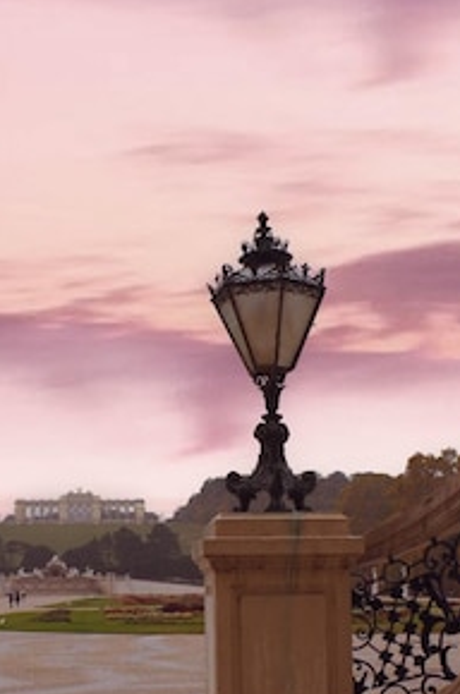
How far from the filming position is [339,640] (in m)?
5.76

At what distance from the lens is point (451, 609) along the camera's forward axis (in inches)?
239

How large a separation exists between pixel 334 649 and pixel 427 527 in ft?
2.98

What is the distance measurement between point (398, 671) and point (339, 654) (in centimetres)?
57

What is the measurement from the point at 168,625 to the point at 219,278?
31.7m

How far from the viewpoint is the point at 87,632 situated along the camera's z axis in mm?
33700

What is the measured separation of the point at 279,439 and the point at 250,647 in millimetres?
1219

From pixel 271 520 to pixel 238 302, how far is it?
4.29 ft

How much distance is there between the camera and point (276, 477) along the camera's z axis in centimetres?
612

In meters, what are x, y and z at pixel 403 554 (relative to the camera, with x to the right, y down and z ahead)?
(0.99, 1.18, 6.28)

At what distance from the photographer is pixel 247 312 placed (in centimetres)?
634

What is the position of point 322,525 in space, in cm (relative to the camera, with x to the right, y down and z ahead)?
(49, 94, 579)

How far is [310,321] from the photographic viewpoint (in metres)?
6.45

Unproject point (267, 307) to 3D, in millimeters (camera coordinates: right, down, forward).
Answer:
(206, -212, 6311)

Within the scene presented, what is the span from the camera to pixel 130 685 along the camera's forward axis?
18.4 metres

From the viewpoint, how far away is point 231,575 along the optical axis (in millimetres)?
5720

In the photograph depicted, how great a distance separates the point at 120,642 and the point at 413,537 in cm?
2449

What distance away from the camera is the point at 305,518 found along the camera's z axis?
18.9 ft
